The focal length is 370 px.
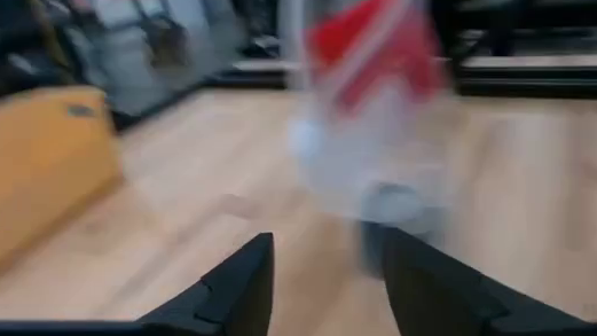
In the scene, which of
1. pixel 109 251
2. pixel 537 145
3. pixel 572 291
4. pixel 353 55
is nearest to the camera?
pixel 353 55

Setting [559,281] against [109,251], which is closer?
[559,281]

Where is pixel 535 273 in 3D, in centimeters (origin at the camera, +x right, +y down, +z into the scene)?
(17.6, 7.8, 27.4)

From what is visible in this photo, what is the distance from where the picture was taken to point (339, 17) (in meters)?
0.165

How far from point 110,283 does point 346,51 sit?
0.307m

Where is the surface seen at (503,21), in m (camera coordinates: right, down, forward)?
(0.275, -0.197, 0.509)

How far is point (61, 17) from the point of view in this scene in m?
2.617

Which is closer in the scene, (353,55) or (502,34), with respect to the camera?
(353,55)

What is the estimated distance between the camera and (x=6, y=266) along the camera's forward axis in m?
0.386

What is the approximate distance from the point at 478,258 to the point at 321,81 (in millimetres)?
215

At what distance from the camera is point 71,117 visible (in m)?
0.558

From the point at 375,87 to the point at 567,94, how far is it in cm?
46.9

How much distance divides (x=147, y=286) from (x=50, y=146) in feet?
1.287

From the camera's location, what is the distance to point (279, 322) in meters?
0.272

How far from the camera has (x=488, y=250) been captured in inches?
11.79

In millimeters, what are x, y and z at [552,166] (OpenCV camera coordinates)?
(257, -1, 378)

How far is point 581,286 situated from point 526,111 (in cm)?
28.9

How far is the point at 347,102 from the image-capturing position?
166mm

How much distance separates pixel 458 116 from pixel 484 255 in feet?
0.843

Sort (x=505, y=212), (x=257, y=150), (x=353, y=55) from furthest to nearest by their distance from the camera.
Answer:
(x=257, y=150) > (x=505, y=212) > (x=353, y=55)

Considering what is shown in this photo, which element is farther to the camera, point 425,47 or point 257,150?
point 257,150

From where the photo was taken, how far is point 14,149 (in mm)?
540

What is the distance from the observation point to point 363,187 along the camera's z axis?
187 mm
